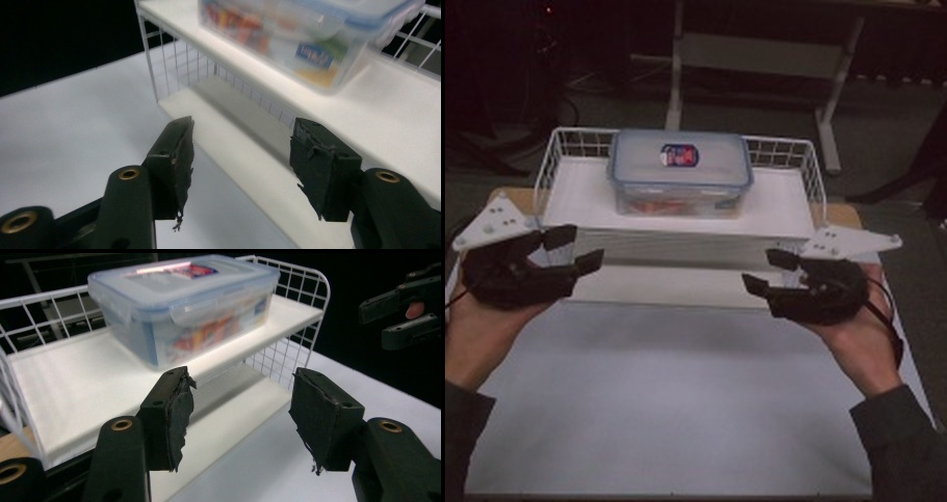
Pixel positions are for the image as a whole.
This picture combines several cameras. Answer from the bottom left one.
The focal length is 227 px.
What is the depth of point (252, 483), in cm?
33.9
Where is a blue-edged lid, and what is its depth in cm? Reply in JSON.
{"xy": [182, 277], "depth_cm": 25.8}
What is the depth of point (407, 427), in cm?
6.7
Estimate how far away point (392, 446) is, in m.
0.061
